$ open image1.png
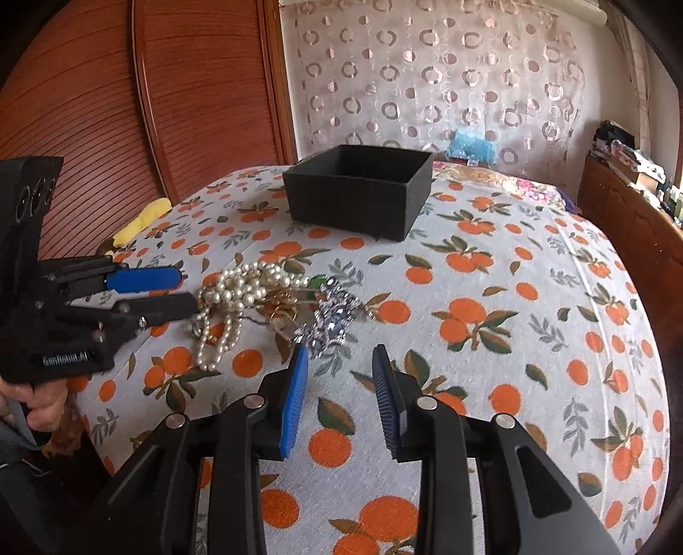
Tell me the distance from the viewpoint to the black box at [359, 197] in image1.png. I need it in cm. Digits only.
22.1
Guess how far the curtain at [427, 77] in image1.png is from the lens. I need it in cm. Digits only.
137.8
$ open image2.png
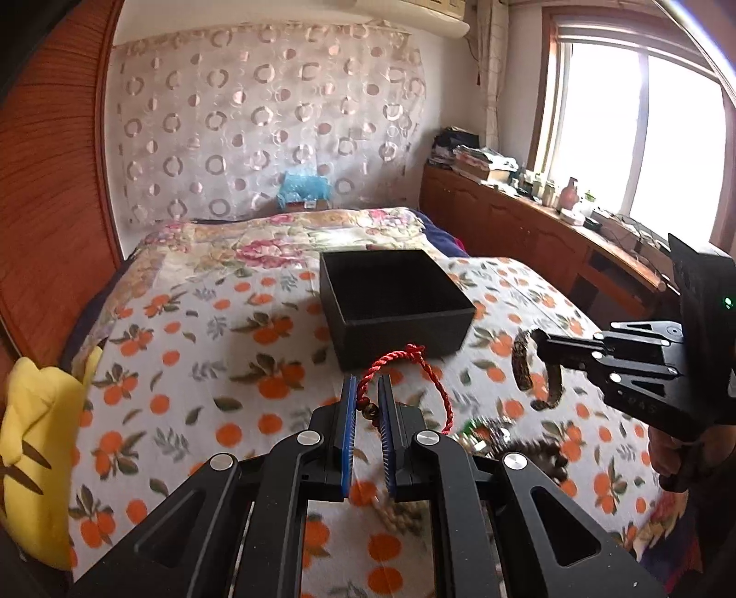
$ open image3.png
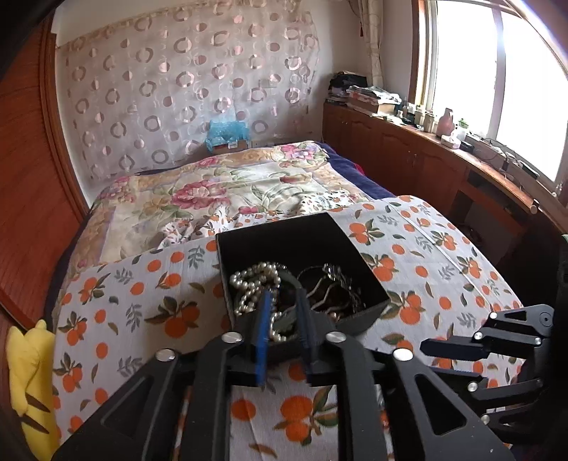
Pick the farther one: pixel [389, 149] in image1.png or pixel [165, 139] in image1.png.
pixel [165, 139] in image1.png
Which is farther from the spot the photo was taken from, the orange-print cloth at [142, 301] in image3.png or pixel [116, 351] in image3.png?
orange-print cloth at [142, 301] in image3.png
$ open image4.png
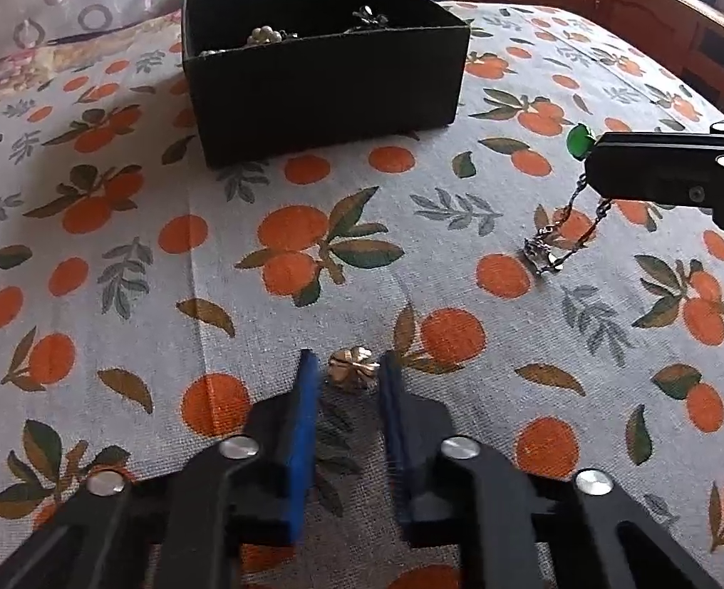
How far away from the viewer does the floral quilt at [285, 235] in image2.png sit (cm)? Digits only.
118.6
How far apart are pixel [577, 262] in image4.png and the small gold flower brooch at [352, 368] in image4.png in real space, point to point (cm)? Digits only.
10.2
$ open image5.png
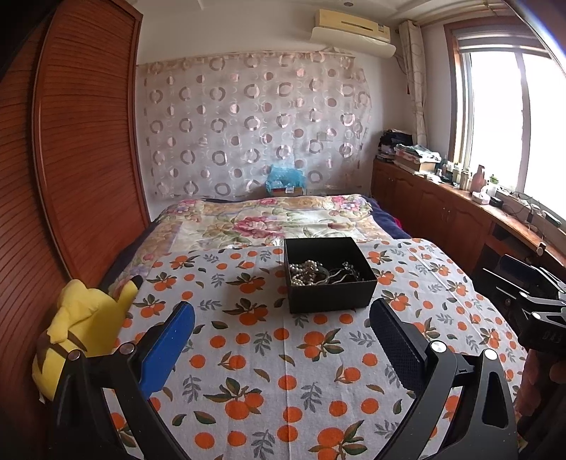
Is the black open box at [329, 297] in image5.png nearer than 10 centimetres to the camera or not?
No.
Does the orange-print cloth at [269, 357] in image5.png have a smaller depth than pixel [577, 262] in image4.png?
No.
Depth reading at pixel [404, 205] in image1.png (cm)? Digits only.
20.6
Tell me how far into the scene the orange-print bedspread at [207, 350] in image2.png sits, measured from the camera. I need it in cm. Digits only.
24.9
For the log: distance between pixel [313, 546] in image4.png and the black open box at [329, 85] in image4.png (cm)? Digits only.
17.0
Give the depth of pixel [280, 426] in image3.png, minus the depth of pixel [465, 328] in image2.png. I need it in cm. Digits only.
-12.9
